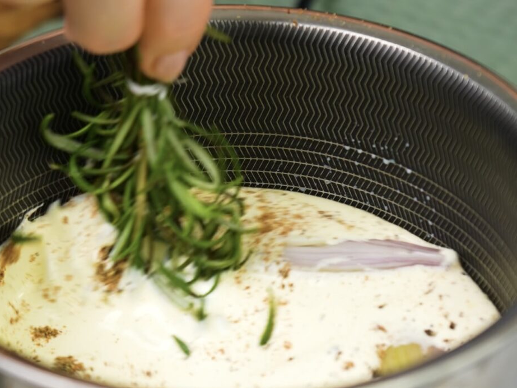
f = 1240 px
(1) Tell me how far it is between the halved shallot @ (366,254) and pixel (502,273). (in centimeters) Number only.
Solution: 3.8
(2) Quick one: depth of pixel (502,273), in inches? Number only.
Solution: 13.0
